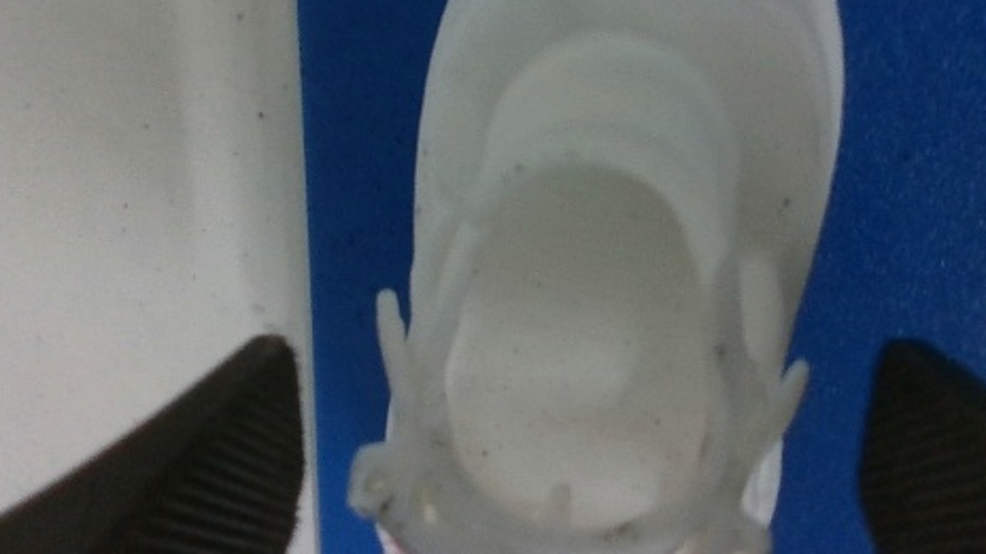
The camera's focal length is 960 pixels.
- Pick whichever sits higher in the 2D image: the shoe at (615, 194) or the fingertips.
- the shoe at (615, 194)
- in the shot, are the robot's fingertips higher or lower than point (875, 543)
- higher
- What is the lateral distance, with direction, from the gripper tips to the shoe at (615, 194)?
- 0.006 meters to the right
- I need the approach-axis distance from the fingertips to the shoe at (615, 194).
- roughly 0.014 meters
